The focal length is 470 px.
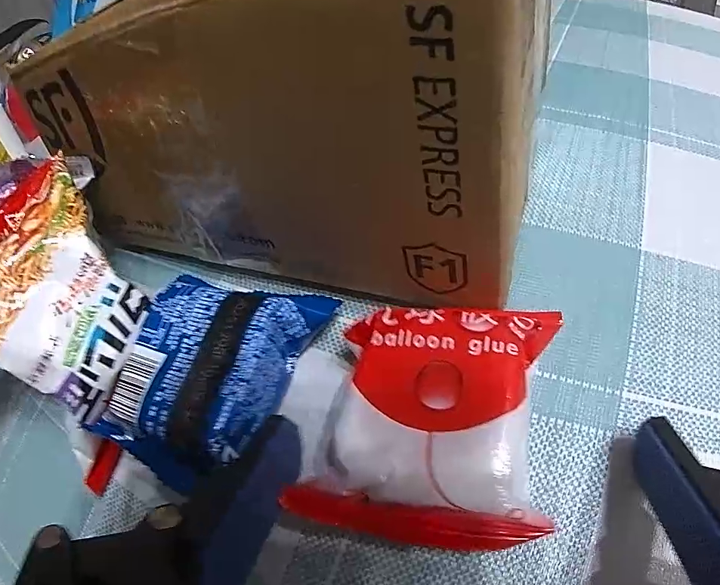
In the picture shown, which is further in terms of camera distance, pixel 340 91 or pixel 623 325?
pixel 623 325

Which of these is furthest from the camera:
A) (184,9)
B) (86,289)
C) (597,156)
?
(597,156)

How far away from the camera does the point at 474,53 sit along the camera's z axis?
7.7cm

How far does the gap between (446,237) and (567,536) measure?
0.09 metres

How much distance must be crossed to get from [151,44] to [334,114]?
59 millimetres

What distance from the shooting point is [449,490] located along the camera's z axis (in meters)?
0.10

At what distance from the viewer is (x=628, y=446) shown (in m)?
0.12

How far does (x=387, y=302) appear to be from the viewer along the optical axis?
162mm

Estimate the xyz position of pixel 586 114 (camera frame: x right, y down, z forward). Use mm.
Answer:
(118, -98, 216)

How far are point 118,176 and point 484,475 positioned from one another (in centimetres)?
17.1

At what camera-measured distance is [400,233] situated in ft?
0.42

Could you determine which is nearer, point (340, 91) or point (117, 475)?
point (340, 91)

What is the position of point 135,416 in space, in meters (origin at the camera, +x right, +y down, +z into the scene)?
(-0.064, 0.033, 0.115)

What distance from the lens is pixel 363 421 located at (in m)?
0.11

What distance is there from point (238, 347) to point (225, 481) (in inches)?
1.60

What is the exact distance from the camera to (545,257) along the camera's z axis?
0.538 ft

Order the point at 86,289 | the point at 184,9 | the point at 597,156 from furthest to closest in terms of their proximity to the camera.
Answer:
the point at 597,156, the point at 86,289, the point at 184,9

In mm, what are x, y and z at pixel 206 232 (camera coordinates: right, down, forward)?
(-60, -23, 172)

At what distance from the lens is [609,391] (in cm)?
12.7

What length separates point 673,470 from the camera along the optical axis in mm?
79

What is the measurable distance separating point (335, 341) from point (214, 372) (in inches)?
1.99

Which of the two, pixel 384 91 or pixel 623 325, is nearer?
pixel 384 91

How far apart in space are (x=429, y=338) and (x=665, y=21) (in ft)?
1.27
